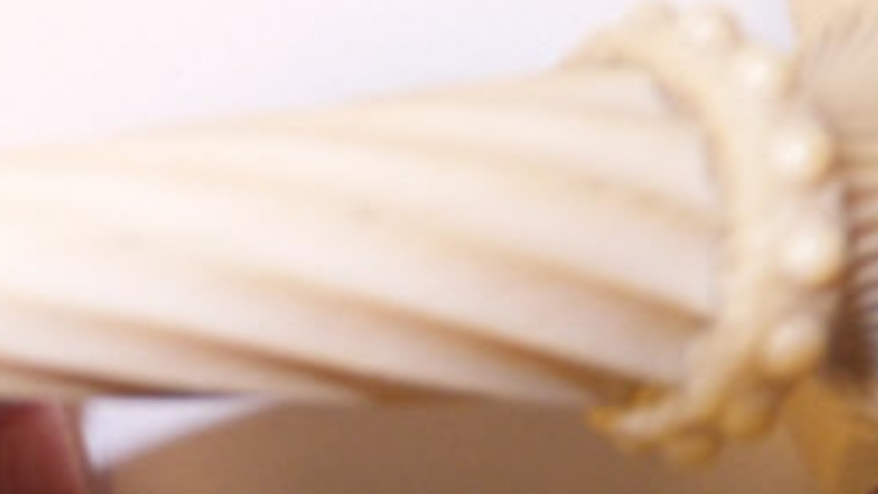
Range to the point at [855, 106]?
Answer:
around 7.1 in
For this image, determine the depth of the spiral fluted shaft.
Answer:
around 6.4 in
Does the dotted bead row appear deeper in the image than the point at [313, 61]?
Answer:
nope
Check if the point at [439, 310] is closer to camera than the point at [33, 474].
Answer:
yep
